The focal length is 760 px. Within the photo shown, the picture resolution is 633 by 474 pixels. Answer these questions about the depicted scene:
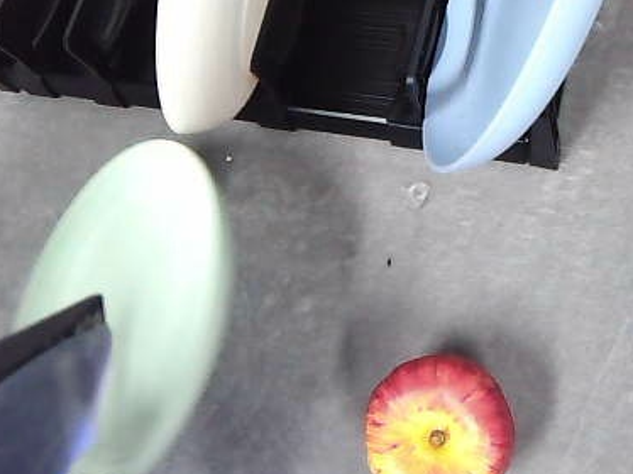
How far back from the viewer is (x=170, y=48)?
33.3cm

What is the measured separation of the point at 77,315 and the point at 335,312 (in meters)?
0.33

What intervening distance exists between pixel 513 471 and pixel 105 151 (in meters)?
0.33

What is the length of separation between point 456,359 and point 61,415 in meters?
0.26

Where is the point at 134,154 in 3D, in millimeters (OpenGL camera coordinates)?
(-102, 47, -439)

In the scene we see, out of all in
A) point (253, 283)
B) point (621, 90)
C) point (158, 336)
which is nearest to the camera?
point (158, 336)

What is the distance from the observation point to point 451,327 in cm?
41.9

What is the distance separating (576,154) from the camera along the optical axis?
1.369ft

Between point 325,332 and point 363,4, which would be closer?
point 325,332

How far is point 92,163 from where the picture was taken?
526 millimetres

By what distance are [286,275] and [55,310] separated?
136mm

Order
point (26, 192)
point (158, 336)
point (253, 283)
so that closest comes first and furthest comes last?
1. point (158, 336)
2. point (253, 283)
3. point (26, 192)

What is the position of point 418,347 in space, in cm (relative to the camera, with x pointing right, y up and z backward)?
(5.6, -6.1, -42.2)

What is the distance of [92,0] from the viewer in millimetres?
481

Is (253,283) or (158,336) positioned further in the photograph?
(253,283)

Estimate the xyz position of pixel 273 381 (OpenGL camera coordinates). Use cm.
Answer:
(-2.4, -8.1, -44.4)

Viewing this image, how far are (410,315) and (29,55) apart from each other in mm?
301

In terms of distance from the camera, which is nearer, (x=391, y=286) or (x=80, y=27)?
(x=391, y=286)

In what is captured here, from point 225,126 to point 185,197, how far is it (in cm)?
11.5

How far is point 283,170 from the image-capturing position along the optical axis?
18.80 inches

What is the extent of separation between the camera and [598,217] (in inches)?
15.96

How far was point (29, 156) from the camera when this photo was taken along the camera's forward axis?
54.4 centimetres

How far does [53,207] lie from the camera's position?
52.6 cm
